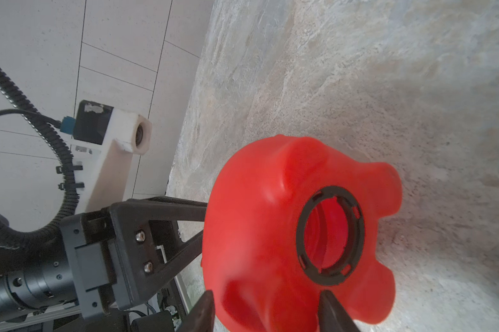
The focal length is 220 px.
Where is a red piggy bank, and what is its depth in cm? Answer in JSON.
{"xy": [298, 203], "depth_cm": 9.4}
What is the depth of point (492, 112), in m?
0.11
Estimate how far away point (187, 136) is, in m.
0.42
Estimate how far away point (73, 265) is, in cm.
13.8
